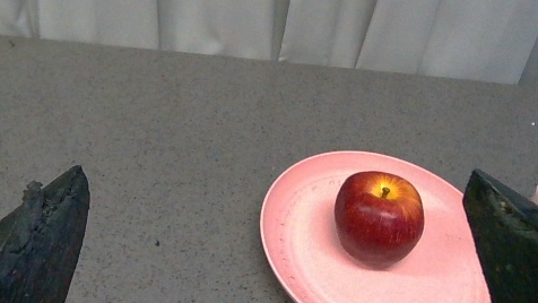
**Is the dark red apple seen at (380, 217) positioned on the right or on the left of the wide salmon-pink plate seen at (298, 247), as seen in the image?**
Right.

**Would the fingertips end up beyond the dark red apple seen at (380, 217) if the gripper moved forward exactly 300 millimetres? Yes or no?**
Yes.

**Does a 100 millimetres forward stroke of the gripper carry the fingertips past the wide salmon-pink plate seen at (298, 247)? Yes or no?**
No.

